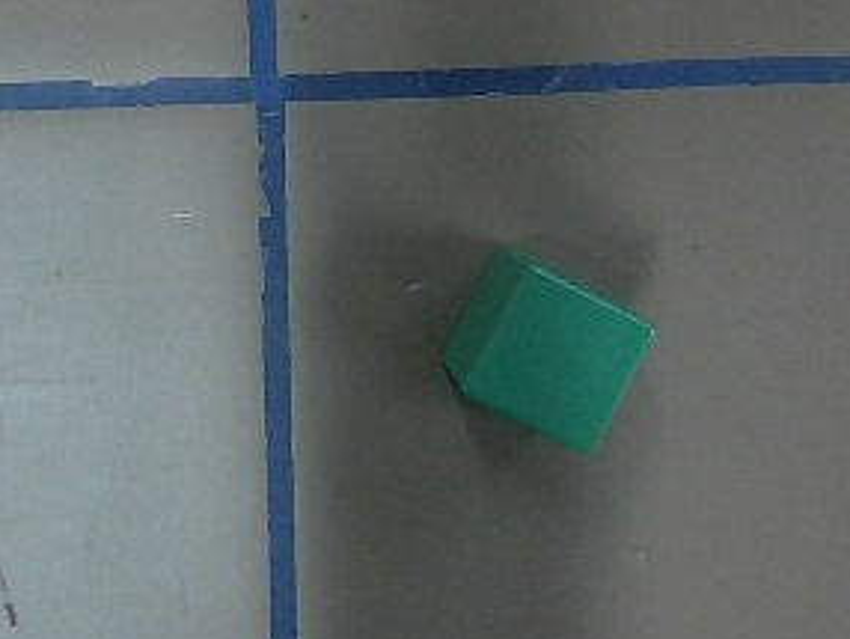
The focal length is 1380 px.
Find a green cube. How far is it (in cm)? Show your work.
Pixel: (545, 352)
Edge pixels: (511, 418), (581, 286)
Size in pixels = √((581 - 511)² + (418 - 286)²) = 149 px
Real size ≈ 4.9 cm
Depth = focal length × real size / size in pixels = 1380 × 4.9 / 149 = 45.4 cm
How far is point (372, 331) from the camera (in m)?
0.50
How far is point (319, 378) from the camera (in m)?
0.51
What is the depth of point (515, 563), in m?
0.52
